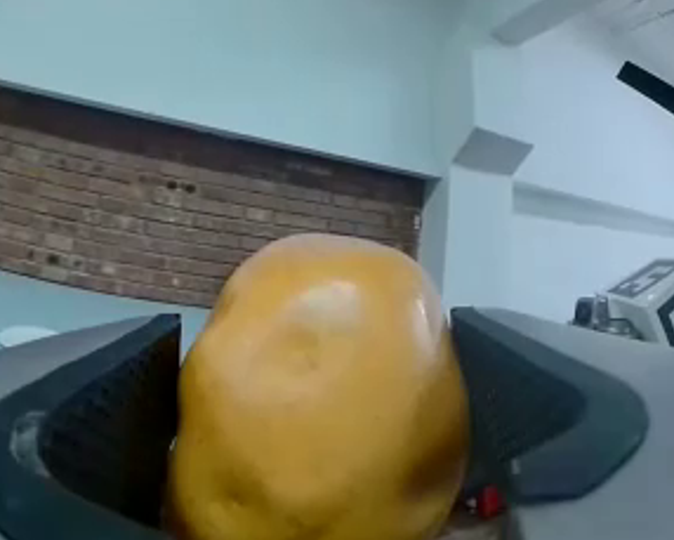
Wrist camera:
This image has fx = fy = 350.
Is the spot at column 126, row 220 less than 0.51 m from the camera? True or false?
False
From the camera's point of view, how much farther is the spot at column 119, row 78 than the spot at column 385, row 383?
0.91 m
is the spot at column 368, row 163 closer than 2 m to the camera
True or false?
True
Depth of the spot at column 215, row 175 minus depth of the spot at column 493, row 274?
-0.34 m
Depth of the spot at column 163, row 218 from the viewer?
1.25 m
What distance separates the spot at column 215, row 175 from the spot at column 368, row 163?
0.63 m
